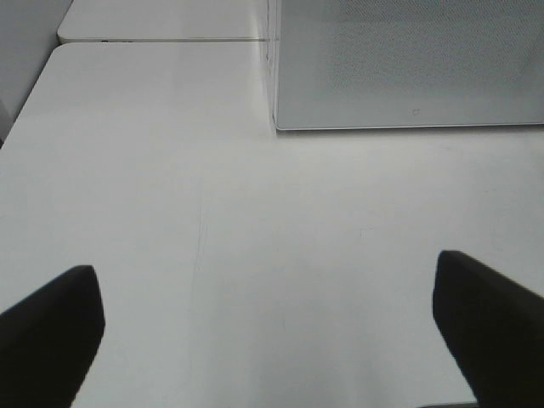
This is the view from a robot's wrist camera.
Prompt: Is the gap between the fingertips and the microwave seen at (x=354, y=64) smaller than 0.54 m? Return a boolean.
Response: true

